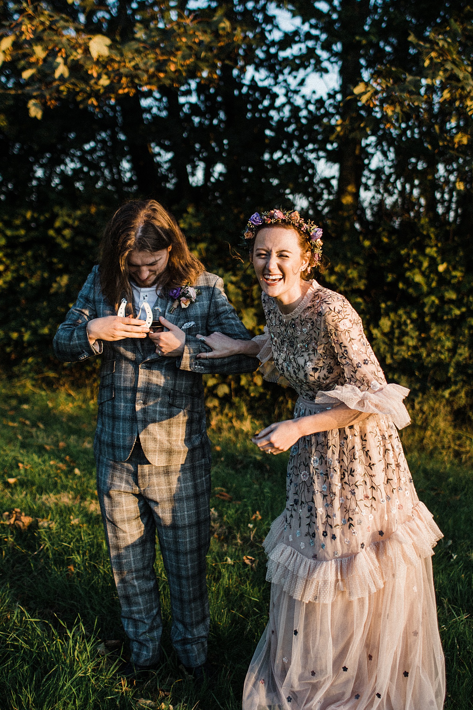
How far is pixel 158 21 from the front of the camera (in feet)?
15.4

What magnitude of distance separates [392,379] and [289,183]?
217 centimetres

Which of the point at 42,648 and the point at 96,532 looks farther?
the point at 96,532

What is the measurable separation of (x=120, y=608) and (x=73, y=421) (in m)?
3.44

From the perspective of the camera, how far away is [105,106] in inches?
260

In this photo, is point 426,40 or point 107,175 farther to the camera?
point 107,175

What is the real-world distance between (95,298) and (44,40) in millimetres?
2792

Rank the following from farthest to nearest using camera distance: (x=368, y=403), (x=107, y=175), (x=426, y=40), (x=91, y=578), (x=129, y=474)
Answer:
(x=107, y=175)
(x=426, y=40)
(x=91, y=578)
(x=129, y=474)
(x=368, y=403)

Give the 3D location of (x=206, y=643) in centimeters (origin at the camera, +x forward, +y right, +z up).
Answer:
(255, -14, -132)

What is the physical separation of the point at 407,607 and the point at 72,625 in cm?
169

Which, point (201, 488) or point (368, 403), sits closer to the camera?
point (368, 403)

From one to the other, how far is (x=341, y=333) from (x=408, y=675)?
4.43ft

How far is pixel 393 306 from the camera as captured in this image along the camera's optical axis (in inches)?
216

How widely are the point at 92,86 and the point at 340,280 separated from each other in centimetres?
280

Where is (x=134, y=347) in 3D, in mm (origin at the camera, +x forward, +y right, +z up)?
(2358, -431, 33)

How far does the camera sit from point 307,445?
2253 mm

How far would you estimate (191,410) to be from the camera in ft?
8.02

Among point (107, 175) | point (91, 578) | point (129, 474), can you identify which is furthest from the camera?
point (107, 175)

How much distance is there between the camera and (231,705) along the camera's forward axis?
2353 millimetres

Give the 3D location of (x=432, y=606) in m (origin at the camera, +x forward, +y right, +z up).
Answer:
(2.23, 0.78, -1.01)

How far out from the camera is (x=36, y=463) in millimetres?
4596

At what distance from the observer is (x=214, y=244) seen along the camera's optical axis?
19.4 feet

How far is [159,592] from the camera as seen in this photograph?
9.44ft
